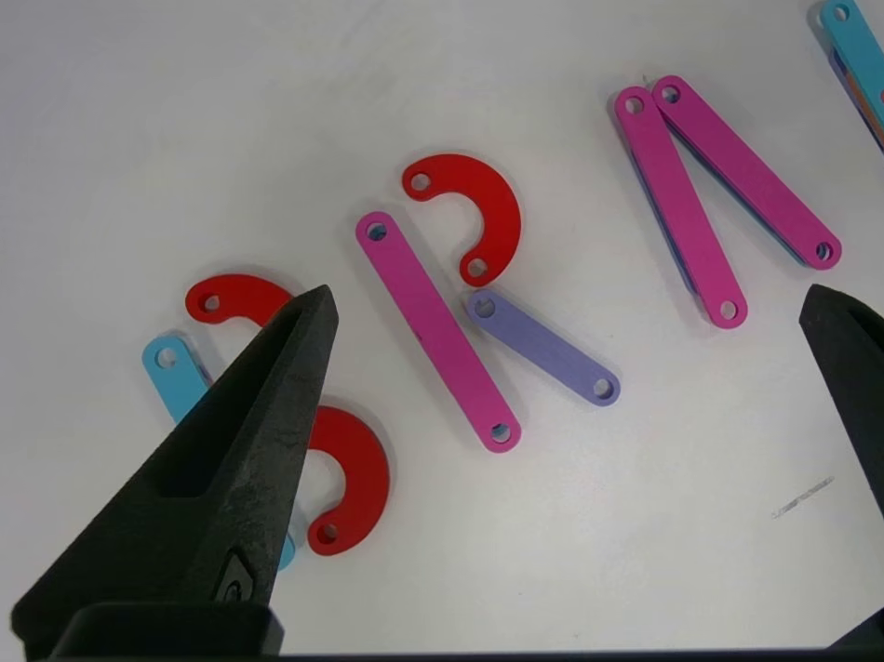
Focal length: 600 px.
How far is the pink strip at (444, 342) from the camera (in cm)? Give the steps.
True span ≈ 13.1 cm
Edge pixels: (366, 216), (510, 449)
Span in the image = sqrt((510 - 366)^2 + (449 - 216)^2) = 274 px
Depth = focal length * true span / span in the image = 600 * 13.1 / 274 = 28.7 cm
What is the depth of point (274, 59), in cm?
29.3
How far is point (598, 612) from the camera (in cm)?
30.0
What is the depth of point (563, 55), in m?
0.307
